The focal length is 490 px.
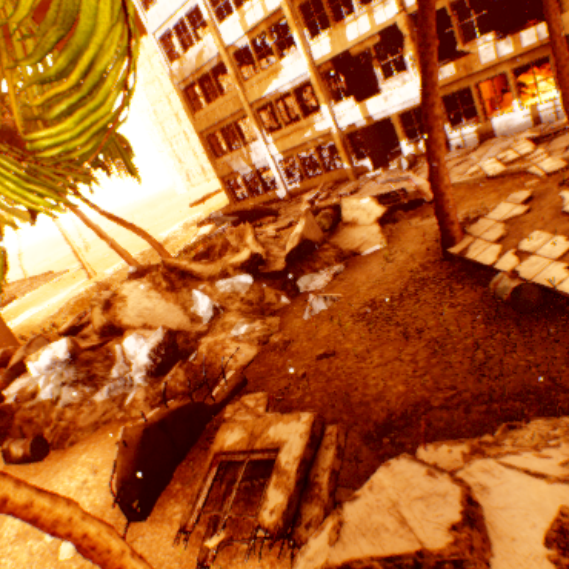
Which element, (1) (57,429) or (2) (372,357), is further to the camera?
(1) (57,429)

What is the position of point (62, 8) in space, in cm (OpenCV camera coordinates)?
(-82, -100, 182)

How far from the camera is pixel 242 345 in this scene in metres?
11.1

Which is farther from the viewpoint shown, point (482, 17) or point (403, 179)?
point (482, 17)

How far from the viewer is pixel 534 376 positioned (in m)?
7.18

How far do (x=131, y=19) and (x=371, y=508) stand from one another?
4016 millimetres

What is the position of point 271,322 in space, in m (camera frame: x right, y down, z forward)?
(-0.35, 0.93, 11.66)

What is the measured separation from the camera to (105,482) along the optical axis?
7552 mm

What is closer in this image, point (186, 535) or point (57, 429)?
point (186, 535)

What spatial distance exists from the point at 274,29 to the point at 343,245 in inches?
861

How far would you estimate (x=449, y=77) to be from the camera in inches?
810

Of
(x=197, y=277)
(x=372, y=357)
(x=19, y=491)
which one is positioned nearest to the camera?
(x=19, y=491)

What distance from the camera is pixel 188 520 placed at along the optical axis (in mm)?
5998

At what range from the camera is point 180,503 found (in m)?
6.70

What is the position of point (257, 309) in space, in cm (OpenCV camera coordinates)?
(-72, 68, 1240)

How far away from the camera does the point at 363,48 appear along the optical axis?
22.3 meters

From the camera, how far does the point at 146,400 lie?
10279mm

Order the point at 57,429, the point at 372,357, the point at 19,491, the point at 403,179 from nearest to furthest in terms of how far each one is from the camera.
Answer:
the point at 19,491, the point at 372,357, the point at 57,429, the point at 403,179

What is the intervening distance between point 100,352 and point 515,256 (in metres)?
9.48

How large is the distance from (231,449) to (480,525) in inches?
125

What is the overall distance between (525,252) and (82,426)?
31.6 ft

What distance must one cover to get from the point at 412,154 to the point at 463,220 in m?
10.5

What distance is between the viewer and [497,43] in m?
19.0
